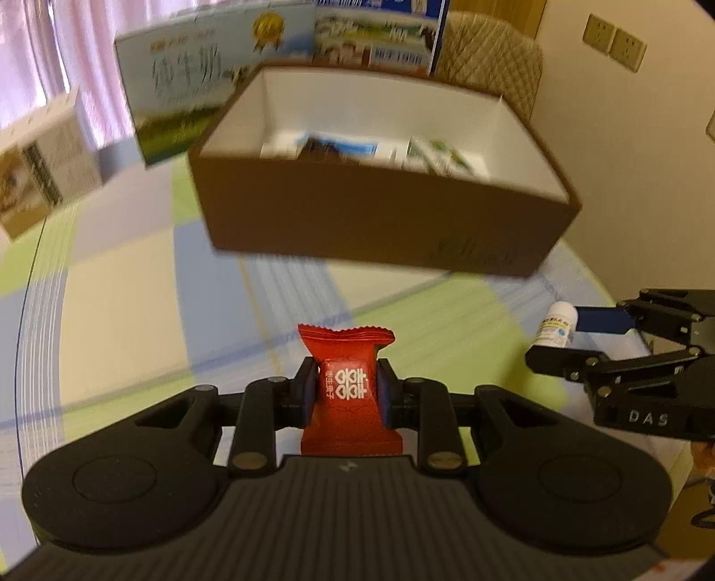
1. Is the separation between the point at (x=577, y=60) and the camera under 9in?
Nope.
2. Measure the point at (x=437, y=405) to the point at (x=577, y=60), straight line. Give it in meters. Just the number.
0.95
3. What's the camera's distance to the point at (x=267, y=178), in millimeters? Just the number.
243
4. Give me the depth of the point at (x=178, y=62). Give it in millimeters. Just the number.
308
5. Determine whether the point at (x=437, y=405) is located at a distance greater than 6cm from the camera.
Yep.
